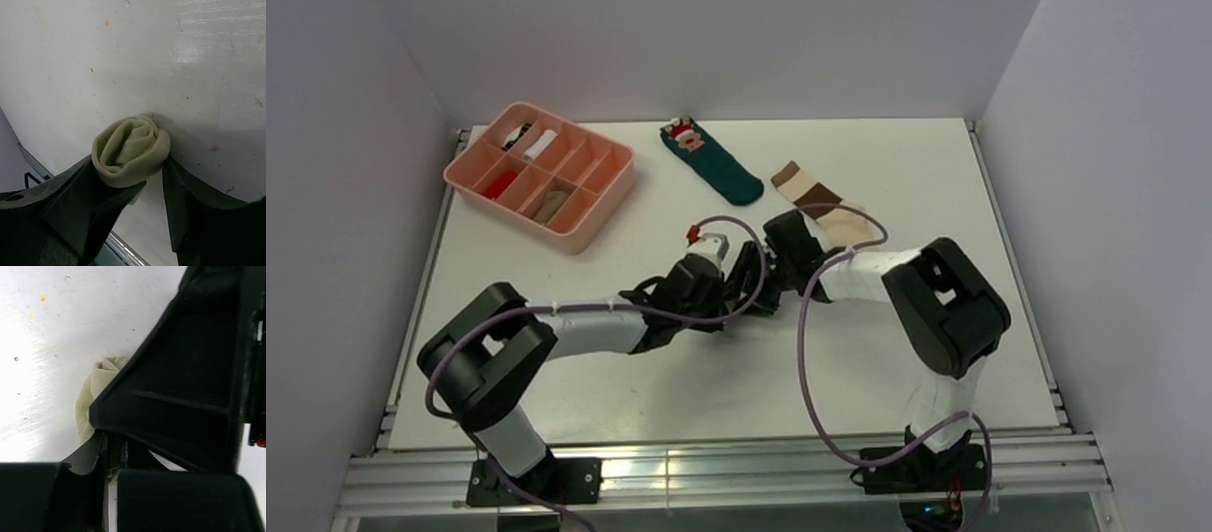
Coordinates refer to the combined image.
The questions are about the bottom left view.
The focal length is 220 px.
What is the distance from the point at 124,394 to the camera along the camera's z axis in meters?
0.104

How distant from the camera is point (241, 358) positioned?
0.061m

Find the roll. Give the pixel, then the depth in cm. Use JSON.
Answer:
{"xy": [86, 399], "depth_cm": 14.4}

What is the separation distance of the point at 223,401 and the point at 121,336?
0.343 ft

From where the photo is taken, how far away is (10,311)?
13.6 centimetres

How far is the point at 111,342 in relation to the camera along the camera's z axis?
157mm

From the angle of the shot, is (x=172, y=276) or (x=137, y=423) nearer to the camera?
(x=137, y=423)

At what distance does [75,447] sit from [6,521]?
132 mm

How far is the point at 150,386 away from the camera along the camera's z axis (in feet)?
0.310

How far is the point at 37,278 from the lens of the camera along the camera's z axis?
0.139 m

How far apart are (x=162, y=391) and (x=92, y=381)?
0.061 meters

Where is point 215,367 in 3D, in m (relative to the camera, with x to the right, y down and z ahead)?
(0.029, -0.011, 0.076)

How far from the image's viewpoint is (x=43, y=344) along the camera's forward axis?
0.472ft

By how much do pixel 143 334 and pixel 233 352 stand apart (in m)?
0.101

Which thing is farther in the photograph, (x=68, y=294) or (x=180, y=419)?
(x=68, y=294)

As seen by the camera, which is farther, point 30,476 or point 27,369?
point 27,369

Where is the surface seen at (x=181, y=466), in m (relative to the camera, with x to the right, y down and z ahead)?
(0.018, 0.026, 0.082)

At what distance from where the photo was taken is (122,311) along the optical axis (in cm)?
15.8
